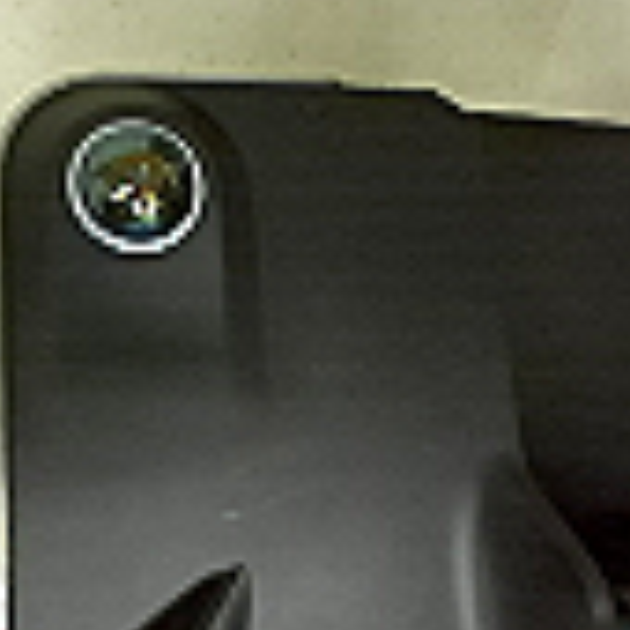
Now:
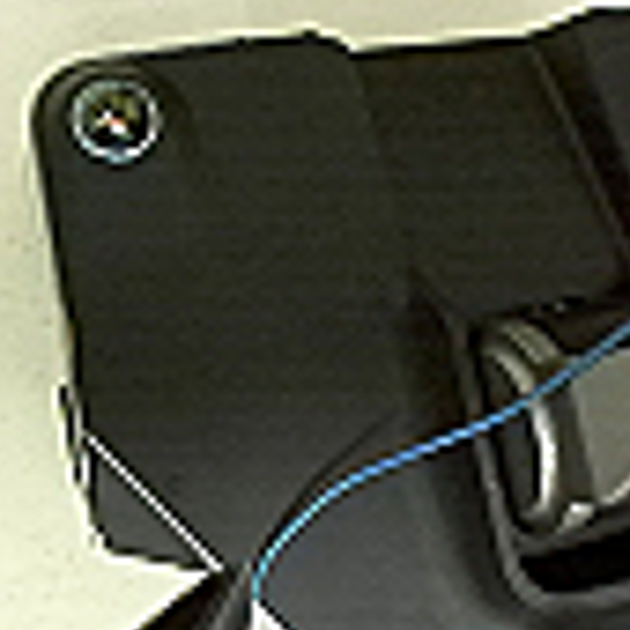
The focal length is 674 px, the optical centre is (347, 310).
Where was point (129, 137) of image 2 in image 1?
[155, 222]
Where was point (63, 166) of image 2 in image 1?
[39, 245]
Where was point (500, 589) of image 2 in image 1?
out of view
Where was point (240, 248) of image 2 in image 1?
[292, 408]
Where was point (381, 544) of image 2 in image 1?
out of view
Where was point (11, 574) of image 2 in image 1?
out of view
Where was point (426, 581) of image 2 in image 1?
out of view
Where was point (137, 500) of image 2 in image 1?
out of view
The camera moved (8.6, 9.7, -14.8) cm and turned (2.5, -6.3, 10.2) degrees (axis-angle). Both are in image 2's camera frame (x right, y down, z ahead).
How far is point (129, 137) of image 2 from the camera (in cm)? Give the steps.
Match in image 1: (155, 222)
Lens distortion: small
Without the rotation = (155, 222) rotated by (-2.5, 6.3, -10.2) degrees = (224, 281)
Disparity in y = 281 − 137 = 144 px
Pixels from centre = 281 − 310 = -29 px
Depth = (focal length × move down − pixels from centre × move ahead) ÷ disparity = (674 × 9.7 − (-29) × (-14.8)) ÷ 144 = (6537.8 − 429.2) ÷ 144 = 6108.6 ÷ 144 = 42.4 cm
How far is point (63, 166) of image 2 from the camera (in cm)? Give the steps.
Match in image 1: (39, 245)
Lens distortion: small
Without the rotation = (39, 245) rotated by (-2.5, 6.3, -10.2) degrees = (121, 323)
Disparity in y = 323 − 166 = 157 px
Pixels from centre = 323 − 310 = 13 px
Depth = (focal length × move down − pixels from centre × move ahead) ÷ disparity = (674 × 9.7 − 13 × (-14.8)) ÷ 157 = (6537.8 − (-192.4)) ÷ 157 = 6730.2 ÷ 157 = 42.9 cm
